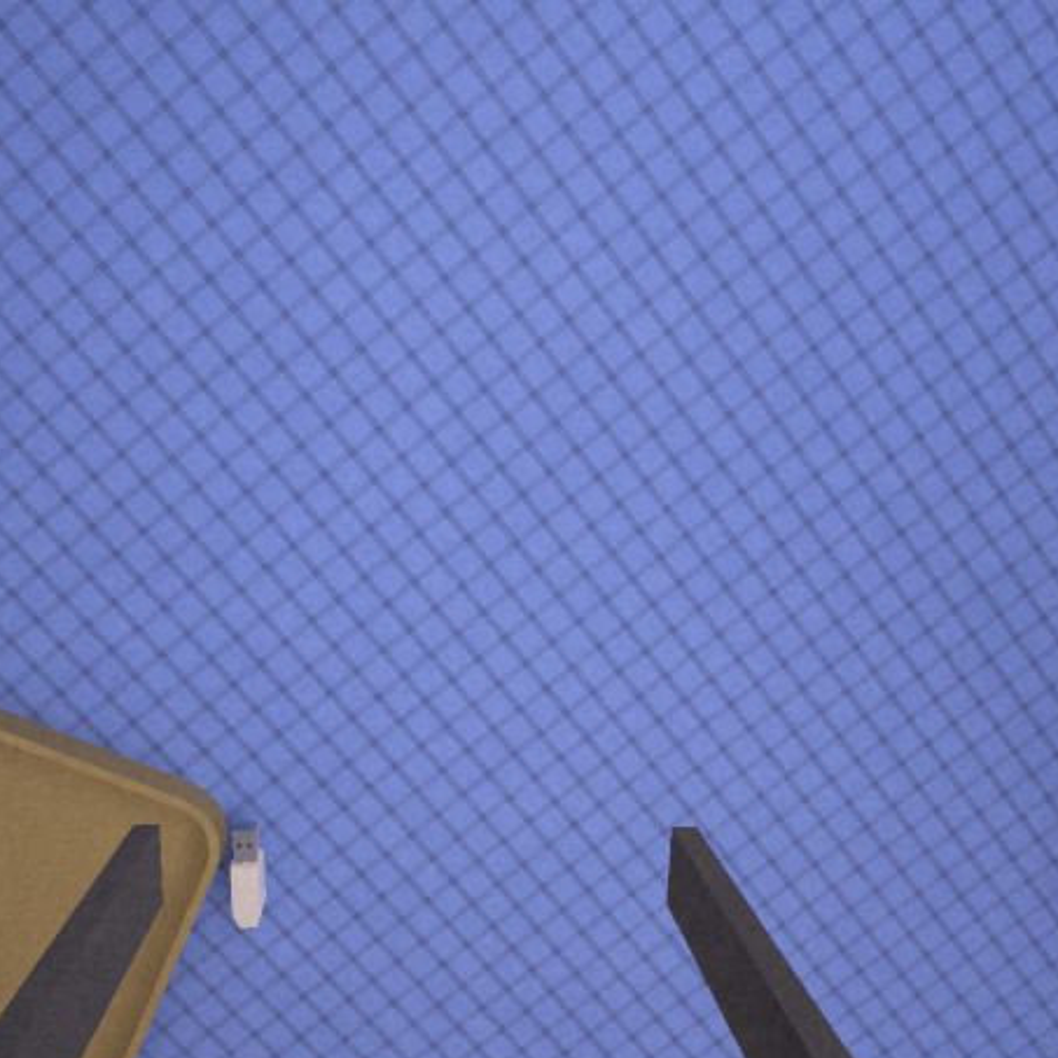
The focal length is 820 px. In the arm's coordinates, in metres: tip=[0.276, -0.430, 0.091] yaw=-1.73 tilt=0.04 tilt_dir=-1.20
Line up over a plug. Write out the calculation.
Plug: at (246, 874)
Where the gripper would land: (402, 633)
Gap right in the image ≈ -0.054 m
Gap up in the image ≈ -0.083 m
Image right, in the arm's axes = (cos(yaw), sin(yaw)) = (cos(-1.73), sin(-1.73)) = (-0.159, -0.987)
Image up, in the arm's axes = (-sin(yaw), cos(yaw)) = (0.987, -0.159)
Move = gap right × image right + gap up × image up = -0.054 × (-0.159, -0.987) + (-0.083) × (0.987, -0.159) = (-0.073, 0.066) m
Target = tip + move = (0.276, -0.430) + (-0.073, 0.066) = (0.203, -0.364) m
Length of the move = √((-0.073)² + 0.066²) = 0.098 m
Lined up already (within 0.02 m)? 0.098 ≥ 0.02, so no
